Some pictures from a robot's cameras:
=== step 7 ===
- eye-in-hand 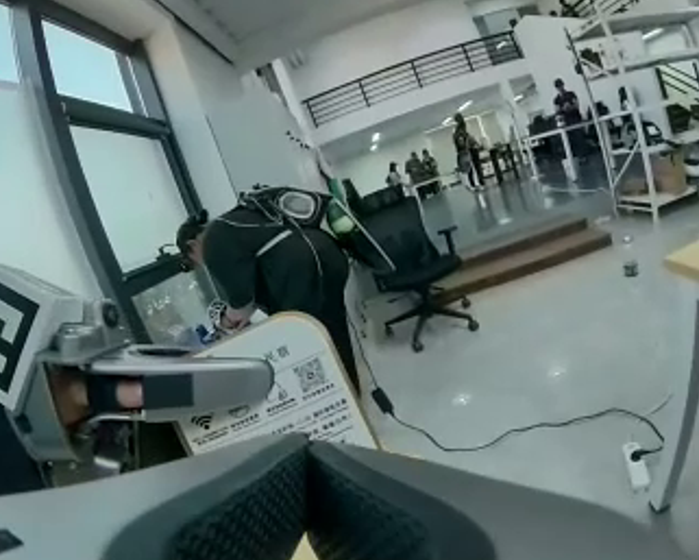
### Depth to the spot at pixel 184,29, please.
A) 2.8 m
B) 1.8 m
B

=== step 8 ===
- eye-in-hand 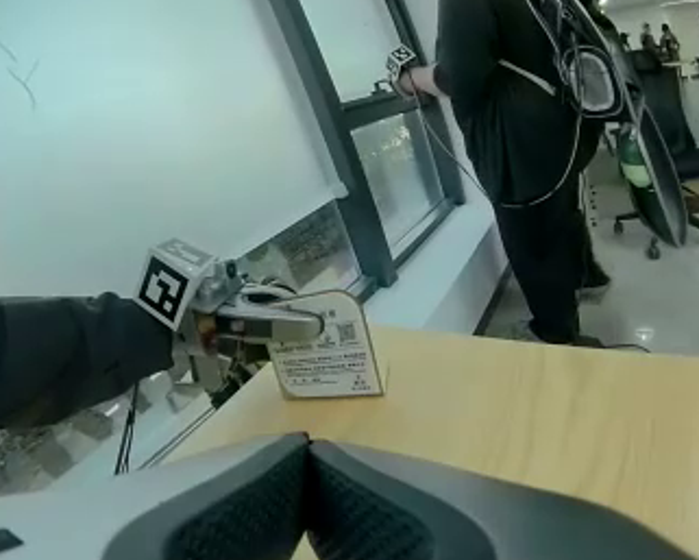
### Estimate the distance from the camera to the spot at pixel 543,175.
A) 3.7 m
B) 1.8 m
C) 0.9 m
C

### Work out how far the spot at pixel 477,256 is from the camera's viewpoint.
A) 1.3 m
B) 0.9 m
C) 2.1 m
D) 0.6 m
A

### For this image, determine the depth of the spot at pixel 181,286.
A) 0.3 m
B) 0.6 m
A

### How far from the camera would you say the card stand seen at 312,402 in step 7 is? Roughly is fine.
0.2 m.

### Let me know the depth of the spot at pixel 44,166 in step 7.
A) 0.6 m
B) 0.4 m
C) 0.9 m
C

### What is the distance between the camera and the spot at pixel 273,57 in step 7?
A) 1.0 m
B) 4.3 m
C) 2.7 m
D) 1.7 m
C

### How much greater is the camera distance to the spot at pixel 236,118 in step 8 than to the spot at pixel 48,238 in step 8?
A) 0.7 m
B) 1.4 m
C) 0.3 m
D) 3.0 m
C

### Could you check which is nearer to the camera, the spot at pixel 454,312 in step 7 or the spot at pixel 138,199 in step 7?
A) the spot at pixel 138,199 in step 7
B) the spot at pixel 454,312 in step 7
A

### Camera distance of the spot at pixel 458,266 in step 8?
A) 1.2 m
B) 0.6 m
A

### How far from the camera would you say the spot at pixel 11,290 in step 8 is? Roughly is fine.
0.5 m.

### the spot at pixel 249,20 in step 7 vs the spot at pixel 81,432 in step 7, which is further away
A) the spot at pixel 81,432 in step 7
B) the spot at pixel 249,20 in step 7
B

